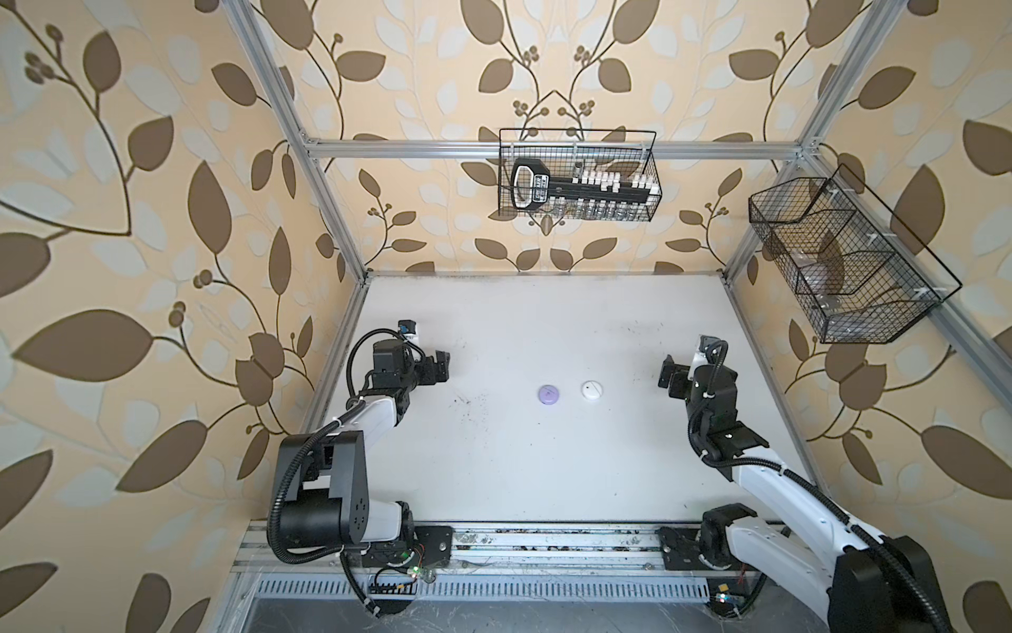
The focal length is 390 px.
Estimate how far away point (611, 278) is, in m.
1.211
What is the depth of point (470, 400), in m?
0.957
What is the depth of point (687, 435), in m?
0.659
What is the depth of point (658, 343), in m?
1.063
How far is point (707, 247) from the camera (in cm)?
118.6
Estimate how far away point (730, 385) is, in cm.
62.1
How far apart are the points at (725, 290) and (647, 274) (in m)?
0.233
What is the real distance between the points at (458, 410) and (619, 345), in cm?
46.1
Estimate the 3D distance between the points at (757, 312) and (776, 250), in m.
0.396
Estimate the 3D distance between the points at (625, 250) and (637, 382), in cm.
42.2
